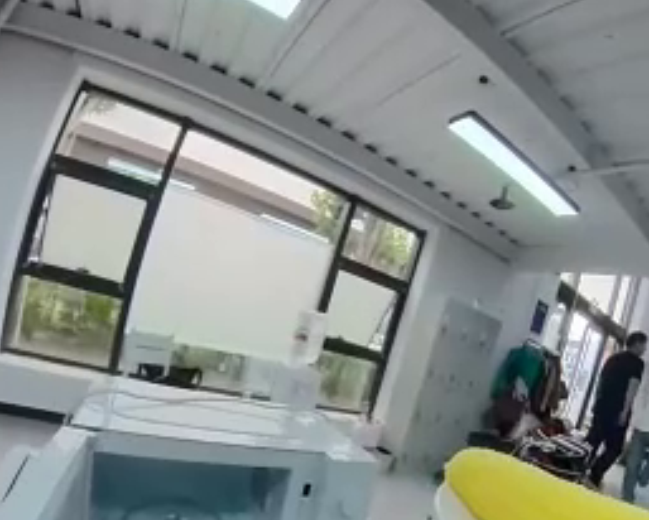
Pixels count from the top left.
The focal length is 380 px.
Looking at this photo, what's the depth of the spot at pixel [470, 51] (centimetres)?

approximately 179.0 cm

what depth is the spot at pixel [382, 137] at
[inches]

approximately 133.4 in

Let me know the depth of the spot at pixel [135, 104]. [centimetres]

approximately 330.8 cm

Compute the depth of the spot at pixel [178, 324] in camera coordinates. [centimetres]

approximately 336.0 cm

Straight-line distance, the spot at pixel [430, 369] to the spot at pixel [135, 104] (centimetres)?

approximately 359.6 cm

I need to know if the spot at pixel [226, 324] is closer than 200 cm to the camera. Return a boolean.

false

